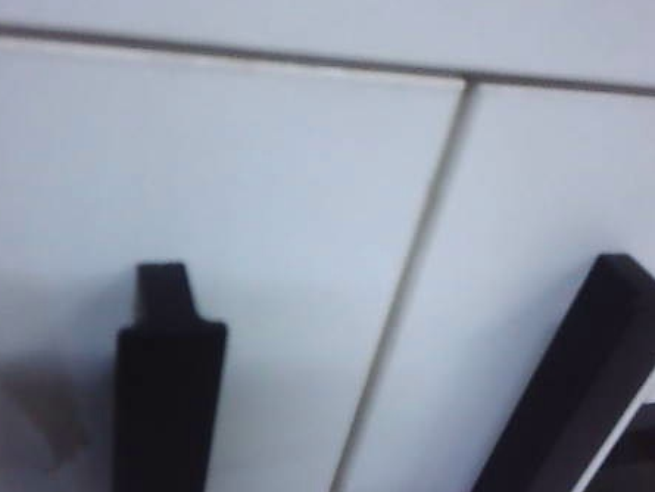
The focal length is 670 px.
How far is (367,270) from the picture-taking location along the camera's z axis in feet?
0.324

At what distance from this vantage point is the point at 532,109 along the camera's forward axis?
90mm

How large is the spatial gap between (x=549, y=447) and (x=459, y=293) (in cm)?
3.4

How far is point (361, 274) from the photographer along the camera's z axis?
0.323 feet

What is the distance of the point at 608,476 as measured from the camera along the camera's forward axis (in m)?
0.168

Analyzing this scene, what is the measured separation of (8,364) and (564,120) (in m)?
0.082

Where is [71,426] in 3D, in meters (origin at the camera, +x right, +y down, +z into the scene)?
(-0.037, 0.026, 0.097)

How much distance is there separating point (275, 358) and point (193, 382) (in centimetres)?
2.4

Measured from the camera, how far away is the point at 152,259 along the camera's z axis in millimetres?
85

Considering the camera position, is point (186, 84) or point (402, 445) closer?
point (186, 84)

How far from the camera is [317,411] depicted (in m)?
0.115

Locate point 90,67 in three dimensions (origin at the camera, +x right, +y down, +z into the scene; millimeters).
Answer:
(-24, -18, 69)

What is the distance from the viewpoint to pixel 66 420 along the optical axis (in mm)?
96

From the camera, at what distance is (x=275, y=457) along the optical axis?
11.8 centimetres

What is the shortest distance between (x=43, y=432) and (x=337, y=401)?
0.047 metres

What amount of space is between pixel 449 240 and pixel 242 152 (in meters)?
0.036

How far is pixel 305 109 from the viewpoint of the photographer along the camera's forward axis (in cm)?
8.0

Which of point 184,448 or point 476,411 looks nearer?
point 184,448

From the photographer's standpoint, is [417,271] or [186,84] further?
[417,271]

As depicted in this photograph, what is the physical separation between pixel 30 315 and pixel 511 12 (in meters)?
0.070

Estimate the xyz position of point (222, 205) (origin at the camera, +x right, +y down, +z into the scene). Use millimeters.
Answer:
(-13, -5, 84)
